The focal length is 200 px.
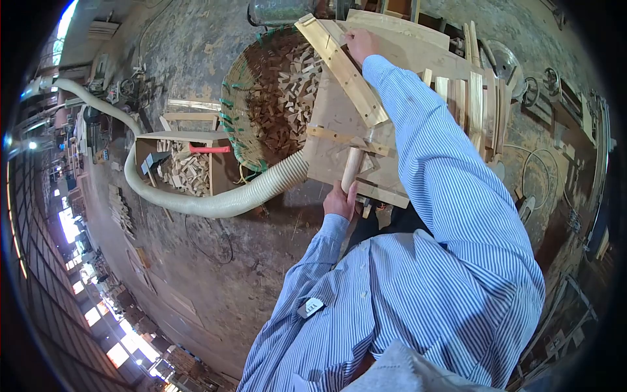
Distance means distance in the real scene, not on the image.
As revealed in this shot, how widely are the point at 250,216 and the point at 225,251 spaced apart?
683 millimetres

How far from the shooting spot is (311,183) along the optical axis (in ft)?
5.10

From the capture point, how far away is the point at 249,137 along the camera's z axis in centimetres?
109.2

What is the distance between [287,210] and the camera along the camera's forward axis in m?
1.67

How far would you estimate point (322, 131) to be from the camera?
1.855 feet

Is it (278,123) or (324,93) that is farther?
(278,123)

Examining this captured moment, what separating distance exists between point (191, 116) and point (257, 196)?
1.52 m

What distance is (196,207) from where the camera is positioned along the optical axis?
3.588 ft

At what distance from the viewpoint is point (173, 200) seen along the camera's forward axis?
1198 millimetres

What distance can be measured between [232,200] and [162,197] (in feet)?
2.76

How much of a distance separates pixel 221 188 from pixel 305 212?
0.69m

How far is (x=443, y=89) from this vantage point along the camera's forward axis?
400 millimetres

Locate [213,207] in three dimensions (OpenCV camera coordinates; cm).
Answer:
(-55.4, 5.6, 101.1)

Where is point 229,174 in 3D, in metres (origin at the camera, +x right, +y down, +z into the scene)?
(-0.595, -0.162, 1.322)

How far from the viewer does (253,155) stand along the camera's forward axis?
38.73 inches

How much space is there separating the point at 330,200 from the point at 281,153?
2.337 ft

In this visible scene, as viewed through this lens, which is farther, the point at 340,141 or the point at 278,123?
the point at 278,123

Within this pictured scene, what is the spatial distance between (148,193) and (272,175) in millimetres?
1348

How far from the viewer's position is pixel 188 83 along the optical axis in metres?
1.59

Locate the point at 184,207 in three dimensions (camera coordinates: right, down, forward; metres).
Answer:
(-0.898, 0.068, 1.174)
